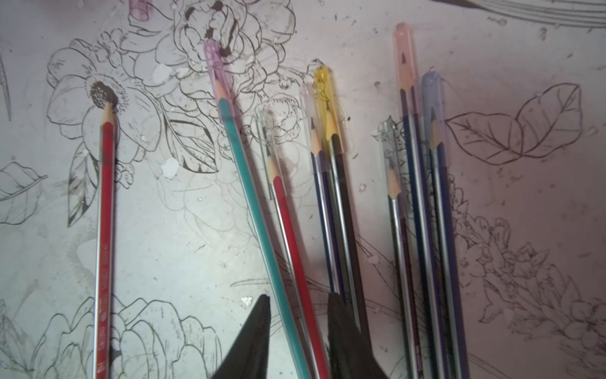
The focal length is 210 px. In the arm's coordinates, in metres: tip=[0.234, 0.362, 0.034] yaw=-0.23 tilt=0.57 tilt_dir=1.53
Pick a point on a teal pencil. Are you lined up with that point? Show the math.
Teal pencil: pixel (211, 51)
Where the gripper would land: (303, 289)
Gap right in the image ≈ -0.058 m
Gap up in the image ≈ 0.131 m
Image right, in the arm's axes = (cos(yaw), sin(yaw)) = (cos(-0.23), sin(-0.23)) = (0.974, -0.228)
Image up, in the arm's axes = (-sin(yaw), cos(yaw)) = (0.228, 0.974)
Move = gap right * image right + gap up * image up = -0.058 * (0.974, -0.228) + 0.131 * (0.228, 0.974) = (-0.027, 0.141) m
Goal = tip + move = (0.234, 0.362) + (-0.027, 0.141) = (0.207, 0.503) m
Length of the move = sqrt((-0.027)^2 + 0.141^2) = 0.144 m
Lined up (within 0.02 m)? 0.144 >= 0.02, so no
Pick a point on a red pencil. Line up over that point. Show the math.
Red pencil: pixel (108, 124)
Where the gripper would land: (303, 289)
Gap right in the image ≈ -0.124 m
Gap up in the image ≈ 0.089 m
Image right, in the arm's axes = (cos(yaw), sin(yaw)) = (cos(-0.23), sin(-0.23)) = (0.974, -0.228)
Image up, in the arm's axes = (-sin(yaw), cos(yaw)) = (0.228, 0.974)
Move = gap right * image right + gap up * image up = -0.124 * (0.974, -0.228) + 0.089 * (0.228, 0.974) = (-0.100, 0.115) m
Goal = tip + move = (0.234, 0.362) + (-0.100, 0.115) = (0.134, 0.477) m
Length of the move = sqrt((-0.100)^2 + 0.115^2) = 0.152 m
Lined up already (within 0.02 m)? 0.152 >= 0.02, so no
